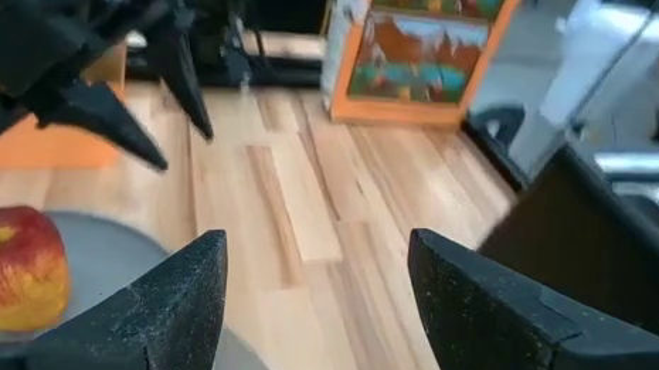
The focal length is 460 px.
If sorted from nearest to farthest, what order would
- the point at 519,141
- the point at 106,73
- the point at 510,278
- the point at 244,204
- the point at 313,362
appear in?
the point at 510,278
the point at 313,362
the point at 244,204
the point at 106,73
the point at 519,141

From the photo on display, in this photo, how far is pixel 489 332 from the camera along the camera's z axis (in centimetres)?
7.8

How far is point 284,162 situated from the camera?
1.737 ft

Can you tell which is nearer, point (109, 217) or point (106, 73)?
point (109, 217)

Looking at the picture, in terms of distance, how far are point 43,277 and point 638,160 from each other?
434mm

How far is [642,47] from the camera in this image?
93.43 inches

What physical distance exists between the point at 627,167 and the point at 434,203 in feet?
0.67

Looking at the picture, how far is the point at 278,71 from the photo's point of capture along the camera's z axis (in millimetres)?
654

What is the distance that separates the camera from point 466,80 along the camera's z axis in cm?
61.4

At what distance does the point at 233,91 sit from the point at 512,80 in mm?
2677

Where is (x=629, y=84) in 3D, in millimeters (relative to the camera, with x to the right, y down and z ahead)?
(1551, -527, 2540)

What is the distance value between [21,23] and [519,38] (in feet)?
12.56

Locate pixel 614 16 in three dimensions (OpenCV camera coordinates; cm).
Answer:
(143.8, -86.1, 246.0)

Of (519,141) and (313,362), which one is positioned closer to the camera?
(313,362)

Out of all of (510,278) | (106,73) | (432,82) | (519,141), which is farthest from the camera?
(519,141)

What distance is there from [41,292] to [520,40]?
3.78 m

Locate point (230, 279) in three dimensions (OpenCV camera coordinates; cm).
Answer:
(-8.5, 8.1, 38.9)

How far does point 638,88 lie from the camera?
9.444 feet

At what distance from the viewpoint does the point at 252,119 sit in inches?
22.81

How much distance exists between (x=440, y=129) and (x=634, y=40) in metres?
2.19

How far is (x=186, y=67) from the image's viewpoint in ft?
0.84

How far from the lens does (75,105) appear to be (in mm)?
241

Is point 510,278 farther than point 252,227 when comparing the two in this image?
No
